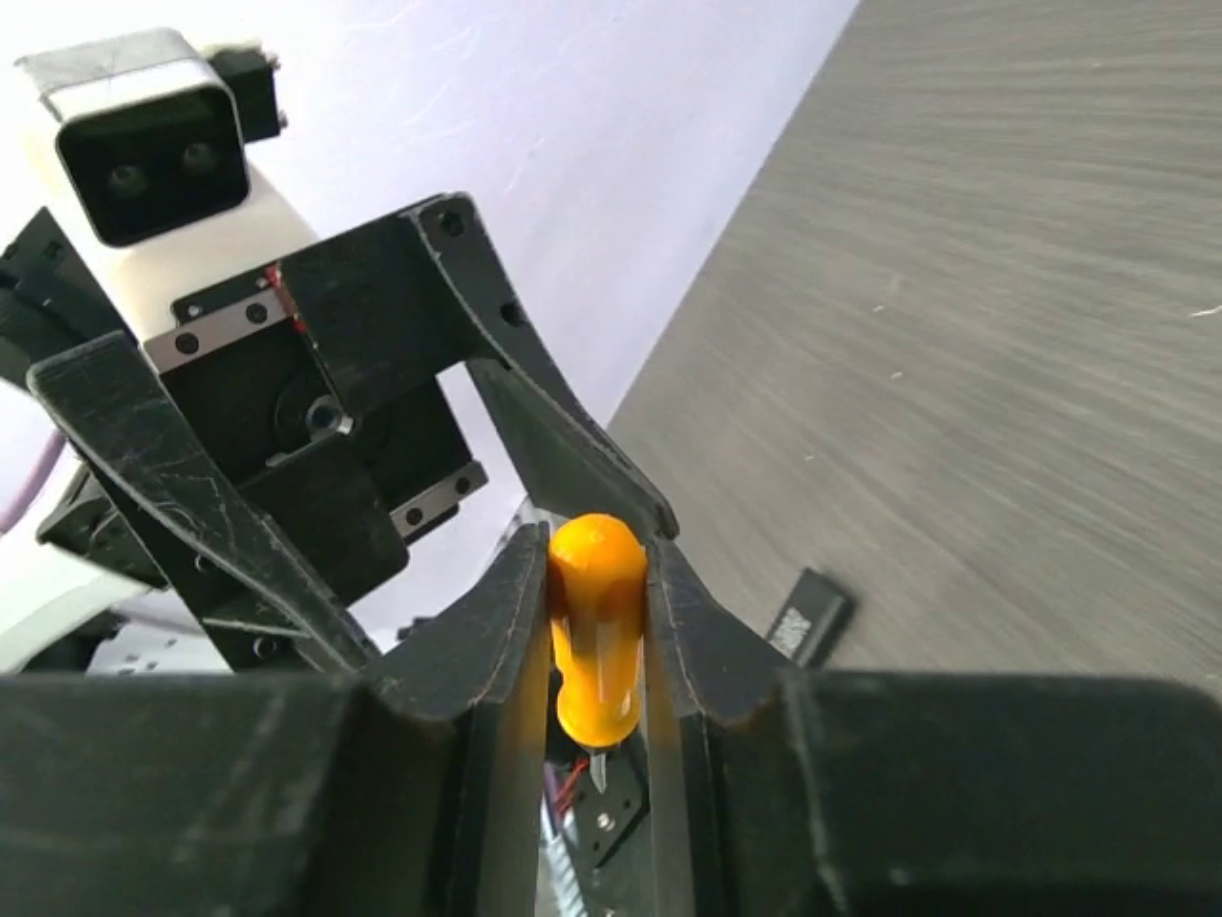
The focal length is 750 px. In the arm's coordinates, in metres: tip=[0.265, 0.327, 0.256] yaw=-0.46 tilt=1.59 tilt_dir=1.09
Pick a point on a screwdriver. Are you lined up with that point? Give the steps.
Screwdriver: pixel (596, 554)
Spot straight below the gripper: (1164, 785)
Offset right in the picture ≈ 0.016 m, ignoring height (the point only appears left of the landing spot because of the viewpoint)
Offset up in the picture ≈ -0.016 m, ignoring height (the point only appears above the landing spot because of the viewpoint)
Picture right, in the arm's axes = (cos(yaw), sin(yaw)) = (cos(-0.46), sin(-0.46)) = (0.896, -0.444)
Picture up, in the arm's axes = (-sin(yaw), cos(yaw)) = (0.444, 0.896)
Move = offset right * picture right + offset up * picture up = 0.016 * (0.896, -0.444) + (-0.016) * (0.444, 0.896) = (0.007, -0.021) m
Target = tip + move = (0.265, 0.327) + (0.007, -0.021) = (0.272, 0.306) m
Length of the move = sqrt(0.007^2 + (-0.021)^2) = 0.022 m
Lined up (within 0.02 m)? 0.022 >= 0.02, so no
